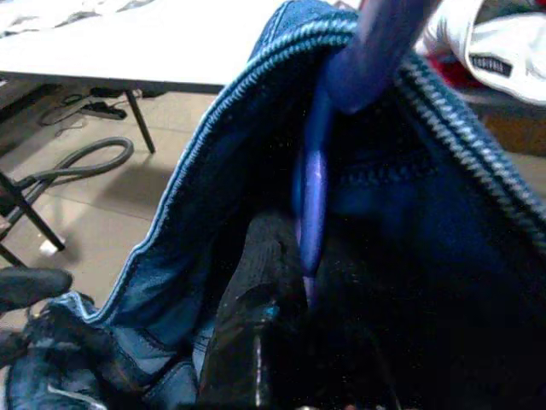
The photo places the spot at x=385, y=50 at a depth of 59 mm.
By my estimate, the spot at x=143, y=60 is 507 mm from the camera.
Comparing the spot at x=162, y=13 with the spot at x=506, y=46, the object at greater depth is the spot at x=162, y=13.
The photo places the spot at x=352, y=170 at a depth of 90 mm.
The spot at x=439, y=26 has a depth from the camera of 333 mm.
